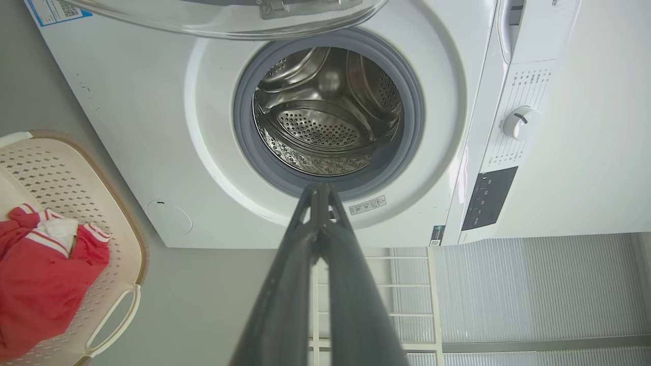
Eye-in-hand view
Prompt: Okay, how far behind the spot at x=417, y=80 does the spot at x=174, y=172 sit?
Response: ~11.2 cm

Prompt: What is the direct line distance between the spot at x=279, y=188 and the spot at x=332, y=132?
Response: ~39.6 cm

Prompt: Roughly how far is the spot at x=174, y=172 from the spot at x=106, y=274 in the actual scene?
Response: ~21.6 cm

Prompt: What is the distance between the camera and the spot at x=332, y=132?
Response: ~88.0 cm

